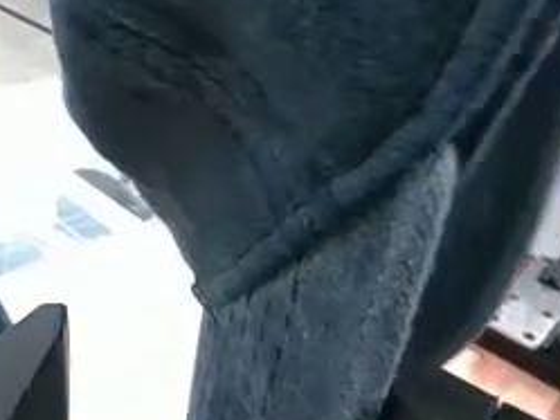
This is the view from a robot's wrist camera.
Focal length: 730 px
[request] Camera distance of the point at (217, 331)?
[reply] roughly 9.1 centimetres
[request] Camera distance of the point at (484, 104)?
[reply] roughly 7.7 centimetres
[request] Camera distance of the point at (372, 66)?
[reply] roughly 7.7 centimetres
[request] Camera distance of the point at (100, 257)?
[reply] roughly 60.9 centimetres
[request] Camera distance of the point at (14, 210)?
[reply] roughly 60.1 centimetres
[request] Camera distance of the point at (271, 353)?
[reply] roughly 8.7 centimetres
